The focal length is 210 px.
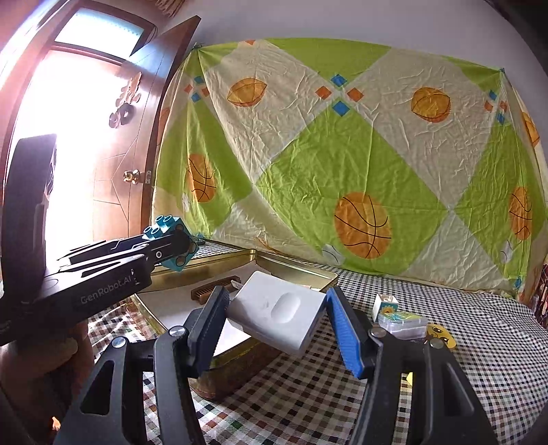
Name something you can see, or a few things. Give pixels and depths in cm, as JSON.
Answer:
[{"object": "white rectangular plastic charger block", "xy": [279, 316], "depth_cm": 10.4}]

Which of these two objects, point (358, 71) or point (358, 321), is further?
point (358, 71)

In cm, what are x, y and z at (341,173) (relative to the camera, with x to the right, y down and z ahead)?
(16.2, -15.6, 49.6)

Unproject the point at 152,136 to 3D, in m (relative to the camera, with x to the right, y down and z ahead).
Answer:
(-0.509, -0.410, 0.688)

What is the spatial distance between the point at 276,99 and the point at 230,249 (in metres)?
0.473

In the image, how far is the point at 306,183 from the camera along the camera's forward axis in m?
0.532

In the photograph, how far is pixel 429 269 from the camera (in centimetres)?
43.8

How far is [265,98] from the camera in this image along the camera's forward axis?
0.540 m

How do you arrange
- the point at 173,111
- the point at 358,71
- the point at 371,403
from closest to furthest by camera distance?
the point at 371,403 < the point at 358,71 < the point at 173,111

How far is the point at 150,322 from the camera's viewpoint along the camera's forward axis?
15.2 centimetres

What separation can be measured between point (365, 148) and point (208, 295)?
482 millimetres

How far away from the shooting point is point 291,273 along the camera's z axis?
1.326ft

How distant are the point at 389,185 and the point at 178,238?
0.482 metres

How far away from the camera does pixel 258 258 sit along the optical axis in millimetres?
448

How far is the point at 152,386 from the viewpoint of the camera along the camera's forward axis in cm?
12.2

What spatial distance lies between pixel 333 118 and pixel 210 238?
51.5 centimetres

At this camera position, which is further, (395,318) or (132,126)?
(132,126)

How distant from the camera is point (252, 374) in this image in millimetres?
164
